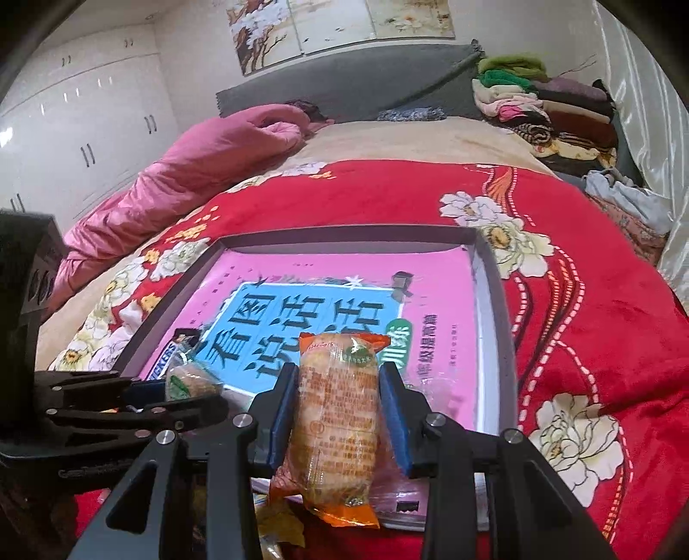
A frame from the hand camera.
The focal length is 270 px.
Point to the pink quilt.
(x=193, y=164)

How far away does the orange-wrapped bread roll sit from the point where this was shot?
That's 9.6 cm.

